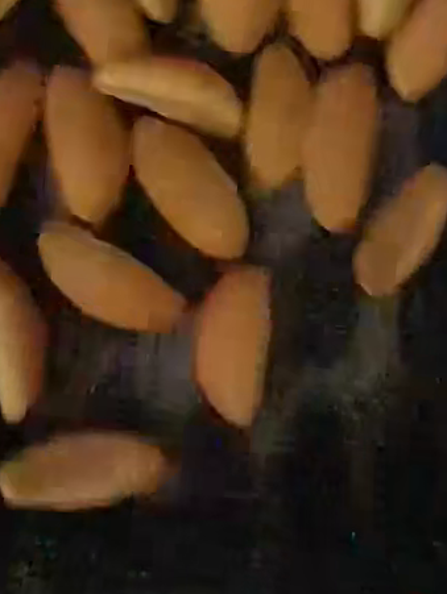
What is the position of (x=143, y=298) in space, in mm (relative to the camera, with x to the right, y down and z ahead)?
(-47, 1, 489)

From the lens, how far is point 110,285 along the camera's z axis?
1.592 feet

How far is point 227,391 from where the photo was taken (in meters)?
0.489

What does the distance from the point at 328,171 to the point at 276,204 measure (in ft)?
0.119

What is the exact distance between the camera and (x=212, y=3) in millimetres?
474

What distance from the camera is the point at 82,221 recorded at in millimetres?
480

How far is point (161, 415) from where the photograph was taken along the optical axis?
0.486 metres

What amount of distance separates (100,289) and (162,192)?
0.217 ft

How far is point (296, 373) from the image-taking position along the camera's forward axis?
19.31 inches

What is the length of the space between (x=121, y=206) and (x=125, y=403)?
11.3 cm

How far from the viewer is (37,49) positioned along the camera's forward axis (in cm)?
46.0

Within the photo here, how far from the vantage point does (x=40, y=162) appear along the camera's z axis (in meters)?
0.471

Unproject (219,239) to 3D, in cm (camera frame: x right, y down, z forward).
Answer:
(-0.2, -3.4, 48.8)

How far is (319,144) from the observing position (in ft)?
1.593

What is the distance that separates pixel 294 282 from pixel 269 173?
6.6 centimetres

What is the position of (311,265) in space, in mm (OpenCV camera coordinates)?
(52, -19, 490)

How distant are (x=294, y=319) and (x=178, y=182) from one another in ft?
0.343

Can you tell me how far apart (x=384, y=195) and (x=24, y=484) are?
0.260 meters
